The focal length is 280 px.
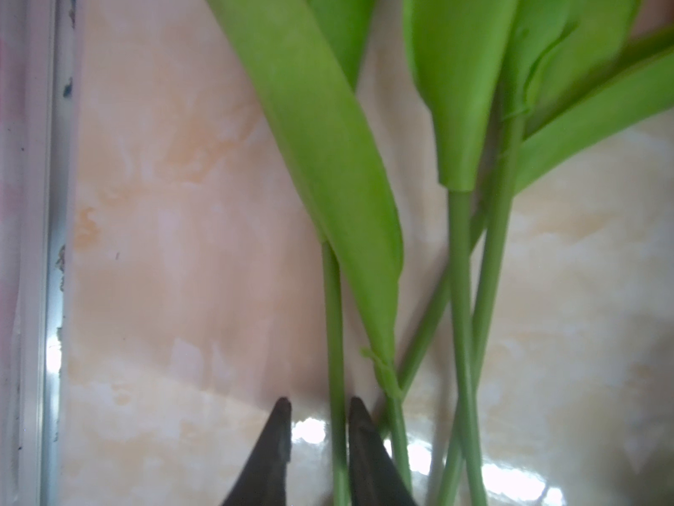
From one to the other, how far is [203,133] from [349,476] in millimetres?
114

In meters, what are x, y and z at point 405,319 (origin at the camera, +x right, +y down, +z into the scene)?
(0.021, 0.020, 0.092)

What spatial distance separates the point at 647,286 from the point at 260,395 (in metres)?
0.123

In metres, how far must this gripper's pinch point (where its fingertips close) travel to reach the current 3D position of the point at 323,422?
0.007

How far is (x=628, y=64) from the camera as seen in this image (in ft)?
0.237

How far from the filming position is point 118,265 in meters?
0.093

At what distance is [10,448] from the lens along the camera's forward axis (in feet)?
0.523

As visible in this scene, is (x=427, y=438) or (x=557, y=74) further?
(x=427, y=438)

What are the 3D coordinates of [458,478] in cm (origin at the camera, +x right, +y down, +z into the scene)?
(4.0, 7.0, 9.8)

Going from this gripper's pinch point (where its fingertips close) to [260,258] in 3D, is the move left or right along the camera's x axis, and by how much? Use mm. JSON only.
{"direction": "left", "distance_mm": 17}

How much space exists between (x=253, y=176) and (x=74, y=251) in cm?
7.0

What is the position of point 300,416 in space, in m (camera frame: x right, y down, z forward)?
(-0.013, 0.054, 0.099)

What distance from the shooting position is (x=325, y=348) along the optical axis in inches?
3.74

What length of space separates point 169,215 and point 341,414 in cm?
8.4

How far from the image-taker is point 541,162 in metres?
0.075

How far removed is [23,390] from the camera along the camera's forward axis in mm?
153

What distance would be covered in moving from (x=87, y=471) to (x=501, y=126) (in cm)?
18.2

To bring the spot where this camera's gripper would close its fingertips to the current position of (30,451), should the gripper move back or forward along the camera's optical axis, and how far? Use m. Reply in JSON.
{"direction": "forward", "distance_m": 0.063}

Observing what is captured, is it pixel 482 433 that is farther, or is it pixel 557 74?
pixel 482 433

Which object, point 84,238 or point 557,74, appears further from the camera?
point 84,238

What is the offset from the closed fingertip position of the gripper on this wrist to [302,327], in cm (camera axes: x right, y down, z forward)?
(-0.4, -2.7, 0.0)

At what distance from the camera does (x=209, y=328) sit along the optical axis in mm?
96

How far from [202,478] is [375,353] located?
0.278ft

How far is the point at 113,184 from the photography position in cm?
8.9

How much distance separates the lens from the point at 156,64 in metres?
0.084
